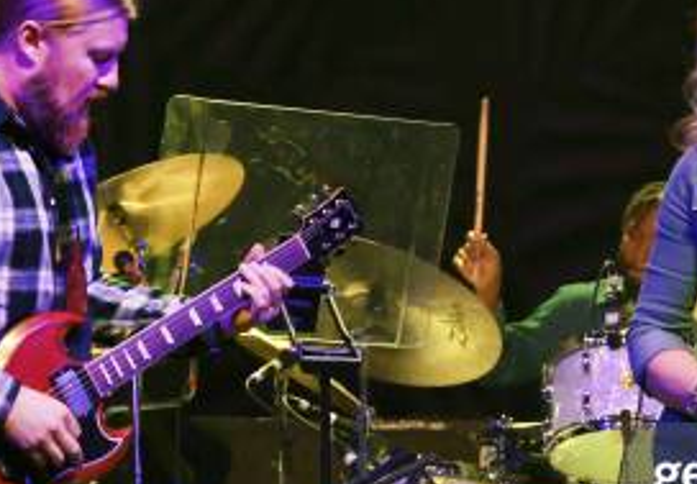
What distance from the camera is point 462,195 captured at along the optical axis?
17125mm

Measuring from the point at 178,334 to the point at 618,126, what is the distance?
7822 millimetres

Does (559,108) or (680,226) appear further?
(559,108)

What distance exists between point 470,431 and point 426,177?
5.91 feet

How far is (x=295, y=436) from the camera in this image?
16.3m

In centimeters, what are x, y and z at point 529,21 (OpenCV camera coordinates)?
(66, -80, 1718)

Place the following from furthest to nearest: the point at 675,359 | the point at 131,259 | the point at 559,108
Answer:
the point at 559,108
the point at 131,259
the point at 675,359

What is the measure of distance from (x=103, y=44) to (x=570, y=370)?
6386mm

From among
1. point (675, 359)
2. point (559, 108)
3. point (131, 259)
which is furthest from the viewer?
point (559, 108)

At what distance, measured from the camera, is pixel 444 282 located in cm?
1479

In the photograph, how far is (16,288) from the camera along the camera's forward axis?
8692 mm

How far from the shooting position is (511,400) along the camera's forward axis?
56.5 ft

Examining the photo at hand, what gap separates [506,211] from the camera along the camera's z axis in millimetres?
17167

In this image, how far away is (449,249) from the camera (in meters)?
17.1

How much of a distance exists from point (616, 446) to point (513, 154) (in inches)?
114

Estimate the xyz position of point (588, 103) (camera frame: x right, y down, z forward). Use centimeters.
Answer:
(87, -50, 1710)

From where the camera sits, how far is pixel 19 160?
28.5ft

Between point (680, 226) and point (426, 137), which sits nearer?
point (680, 226)

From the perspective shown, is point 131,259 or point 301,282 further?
point 131,259

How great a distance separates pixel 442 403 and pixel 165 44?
1.64 meters

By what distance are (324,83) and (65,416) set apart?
343 inches

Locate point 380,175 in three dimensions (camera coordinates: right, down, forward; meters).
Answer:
(0.10, -0.20, 14.45)

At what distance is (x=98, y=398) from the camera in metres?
8.94
